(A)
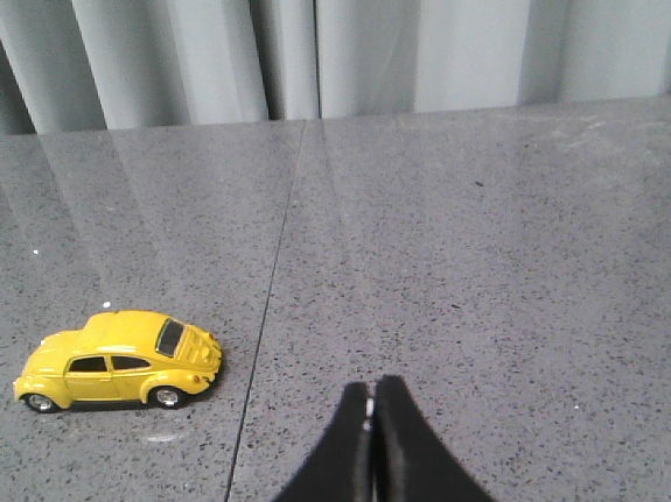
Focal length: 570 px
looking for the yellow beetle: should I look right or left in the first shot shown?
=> left
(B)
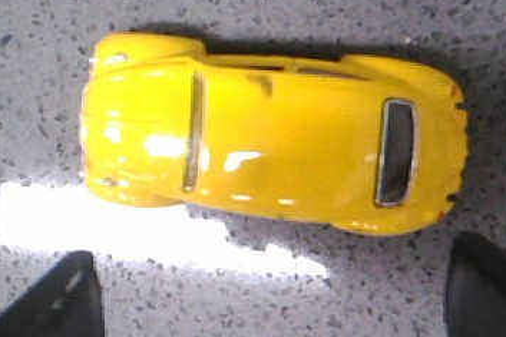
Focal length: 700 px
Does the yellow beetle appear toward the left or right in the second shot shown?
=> right
